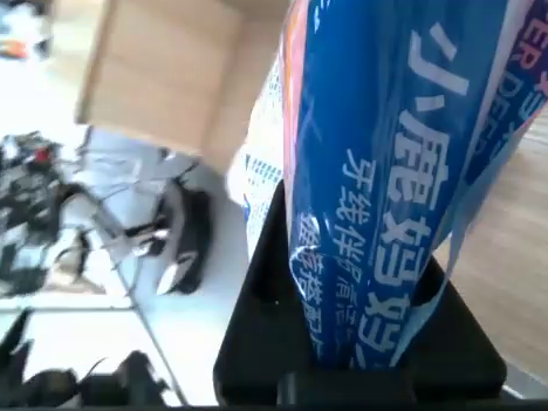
Q: When you look at this picture and think about how far things are from the camera, which would you say is nearer, the spot at (102, 95) or the spot at (497, 383)?
A: the spot at (497, 383)
Q: Check whether the distance from the camera to the spot at (533, 283) is below 200 millimetres.
A: no
Q: Guess how far the spot at (358, 280) is from the lens. [millimetres] A rough figure will do. Don't use digits.
A: sixty-two millimetres
